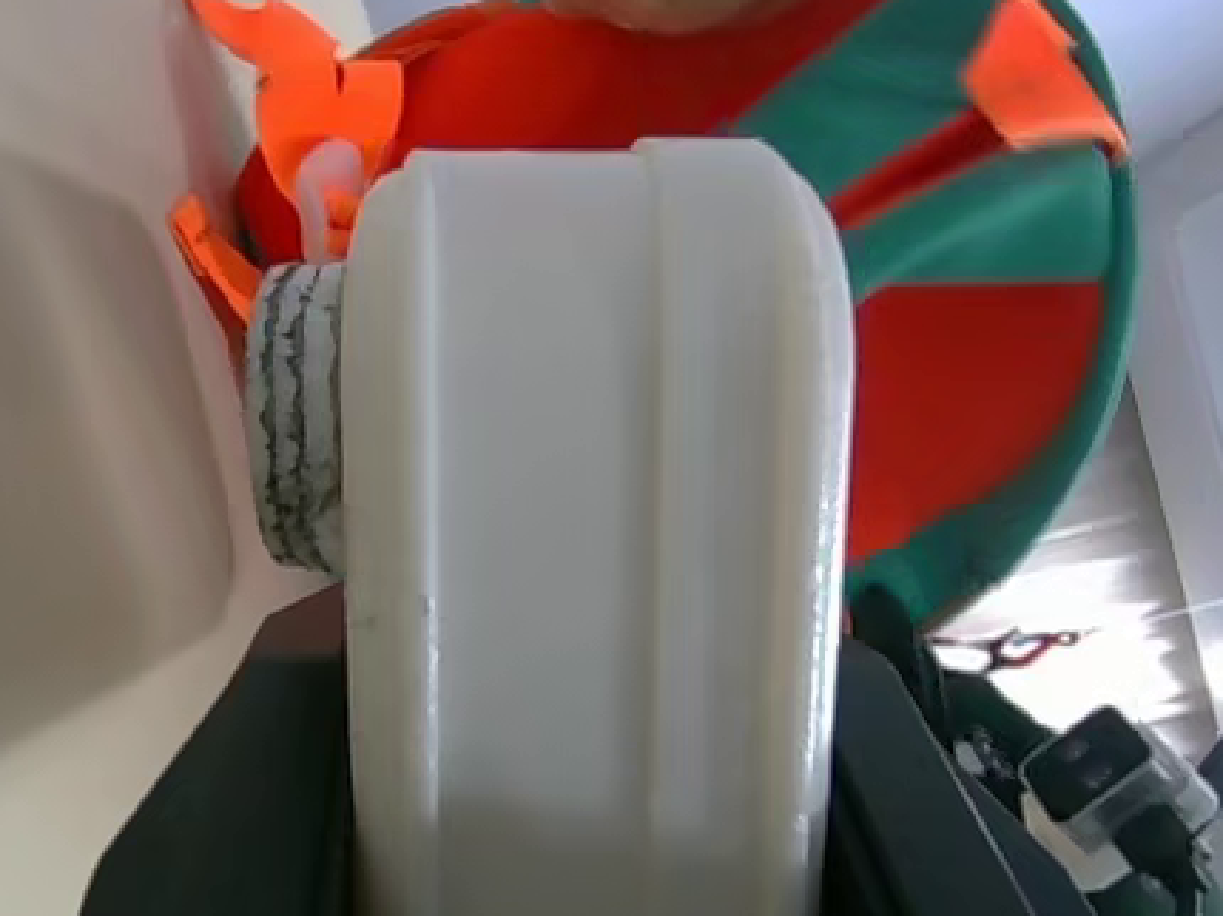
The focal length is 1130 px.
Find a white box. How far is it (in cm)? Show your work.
Pixel: (595, 581)
Endpoints: (351, 686), (834, 686)
Span in the image = 834 - 351 = 483 px
True span ~ 2.7 cm
Depth = focal length * true span / span in the image = 1130 * 2.7 / 483 = 6.3 cm
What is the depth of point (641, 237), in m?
0.064
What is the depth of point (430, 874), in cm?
6.2
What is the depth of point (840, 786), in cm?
6.6
